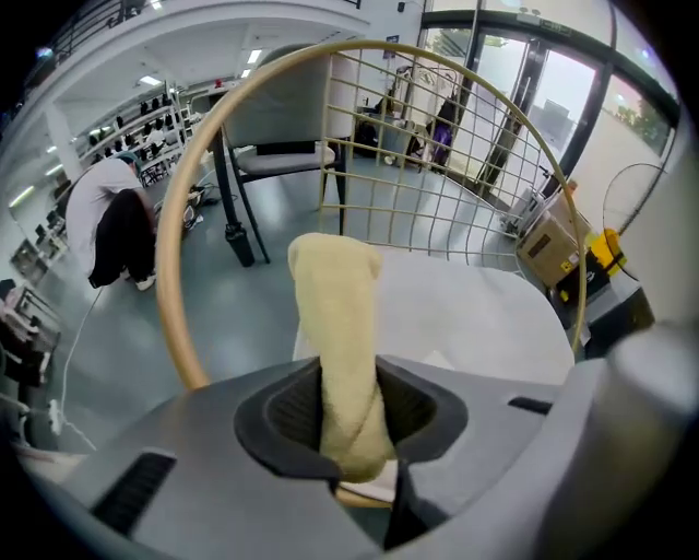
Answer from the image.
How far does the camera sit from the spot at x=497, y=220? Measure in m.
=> Maybe 1.525 m.
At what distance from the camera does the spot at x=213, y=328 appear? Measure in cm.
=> Maybe 54.8 cm.
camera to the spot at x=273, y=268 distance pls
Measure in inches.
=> About 29.6 in.
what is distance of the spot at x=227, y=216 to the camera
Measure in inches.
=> The depth is 23.8 in.
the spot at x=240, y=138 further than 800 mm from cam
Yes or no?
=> No.
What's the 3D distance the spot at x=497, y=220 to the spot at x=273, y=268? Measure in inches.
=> approx 94.0 in
